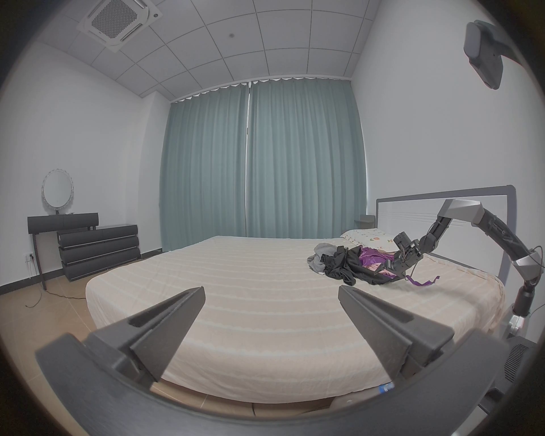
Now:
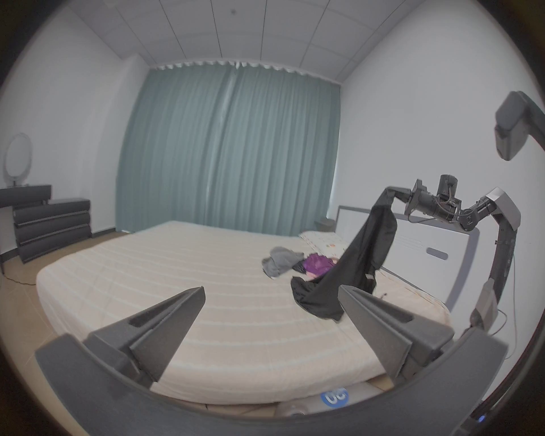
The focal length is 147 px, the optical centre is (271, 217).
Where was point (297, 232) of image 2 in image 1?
[338, 233]
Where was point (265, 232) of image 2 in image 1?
[306, 236]
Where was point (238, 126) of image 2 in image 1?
[264, 140]
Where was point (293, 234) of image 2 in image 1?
[335, 235]
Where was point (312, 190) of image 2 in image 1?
[347, 189]
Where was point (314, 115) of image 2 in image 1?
[332, 115]
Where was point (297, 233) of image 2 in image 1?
[338, 234]
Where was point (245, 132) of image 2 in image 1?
[272, 145]
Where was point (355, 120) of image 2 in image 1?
[374, 110]
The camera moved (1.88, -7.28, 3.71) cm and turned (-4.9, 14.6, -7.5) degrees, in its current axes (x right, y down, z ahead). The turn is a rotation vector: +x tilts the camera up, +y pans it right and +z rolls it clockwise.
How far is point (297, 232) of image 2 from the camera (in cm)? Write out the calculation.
Match in image 1: (338, 233)
Lens distortion: small
Without the rotation = (338, 233) rotated by (4.9, -14.6, 7.5) degrees = (295, 225)
Disparity in y = 225 - 232 = -7 px, too small to triangulate
Depth by eye: about 205.8 cm
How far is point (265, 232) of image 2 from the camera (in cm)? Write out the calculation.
Match in image 1: (306, 236)
Lens distortion: small
Without the rotation = (306, 236) rotated by (4.9, -14.6, 7.5) degrees = (266, 225)
Disparity in y = 225 - 232 = -7 px, too small to triangulate
Depth by eye: about 195.8 cm
